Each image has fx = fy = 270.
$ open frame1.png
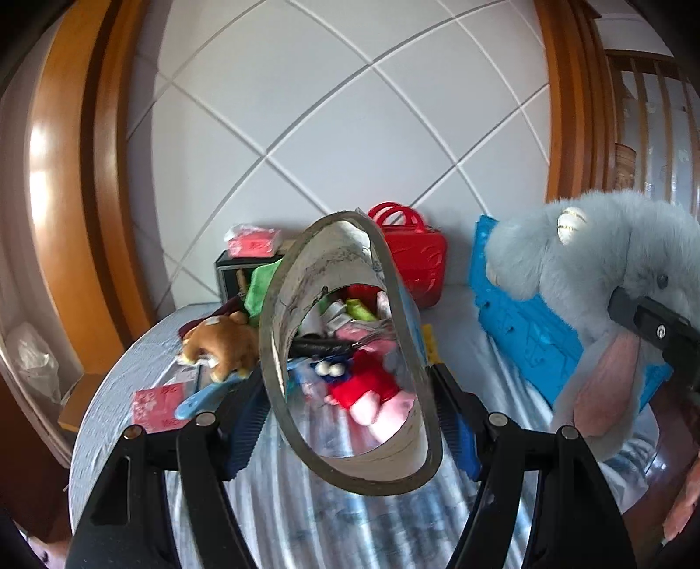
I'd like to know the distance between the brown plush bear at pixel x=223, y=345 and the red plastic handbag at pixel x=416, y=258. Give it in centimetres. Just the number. 50.7
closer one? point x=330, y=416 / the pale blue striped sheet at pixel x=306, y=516 pale blue striped sheet at pixel x=306, y=516
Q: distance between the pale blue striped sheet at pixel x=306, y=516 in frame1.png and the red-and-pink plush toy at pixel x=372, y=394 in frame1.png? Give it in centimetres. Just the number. 21.5
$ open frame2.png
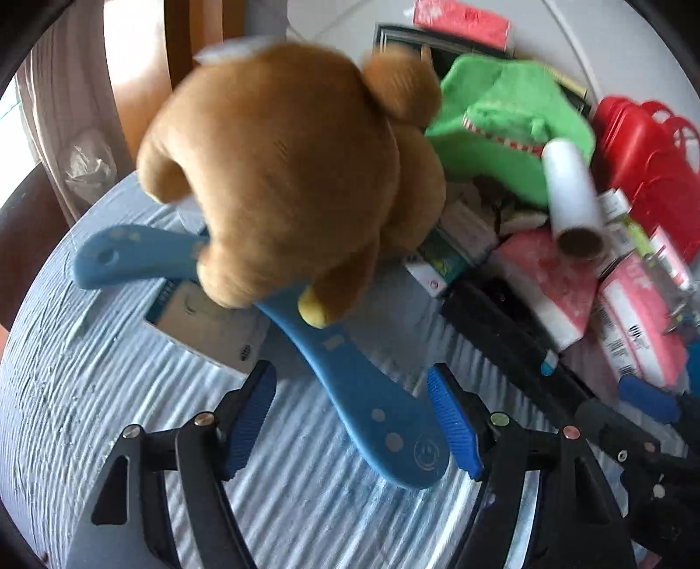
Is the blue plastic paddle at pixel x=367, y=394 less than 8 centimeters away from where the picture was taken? no
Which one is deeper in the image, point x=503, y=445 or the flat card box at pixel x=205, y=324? flat card box at pixel x=205, y=324
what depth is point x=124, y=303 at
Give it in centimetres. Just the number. 16.7
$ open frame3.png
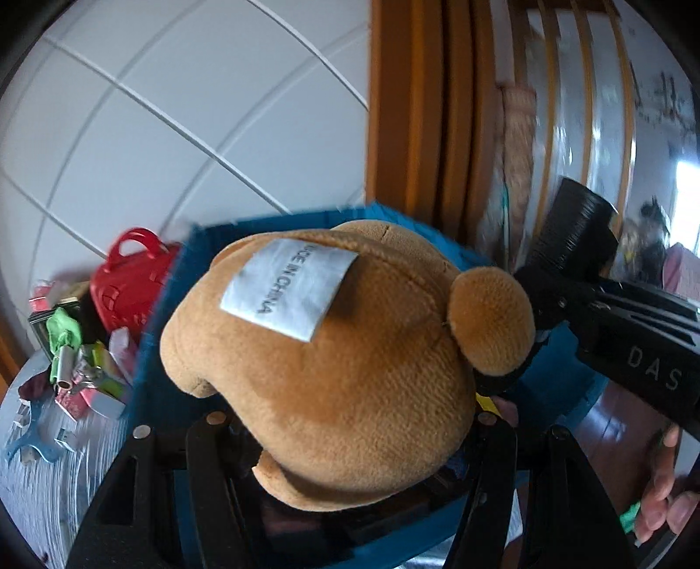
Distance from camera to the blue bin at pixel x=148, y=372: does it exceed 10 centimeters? yes
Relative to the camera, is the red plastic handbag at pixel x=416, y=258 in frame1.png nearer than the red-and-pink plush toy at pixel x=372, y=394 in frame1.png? no
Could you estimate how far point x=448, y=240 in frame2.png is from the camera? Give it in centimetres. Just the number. 16.0
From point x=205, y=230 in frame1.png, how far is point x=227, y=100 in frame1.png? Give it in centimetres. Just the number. 39.2
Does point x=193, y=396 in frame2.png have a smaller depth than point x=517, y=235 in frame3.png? yes
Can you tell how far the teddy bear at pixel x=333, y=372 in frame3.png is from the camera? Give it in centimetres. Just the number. 5.8
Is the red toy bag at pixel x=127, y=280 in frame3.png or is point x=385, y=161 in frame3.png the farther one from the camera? point x=385, y=161 in frame3.png
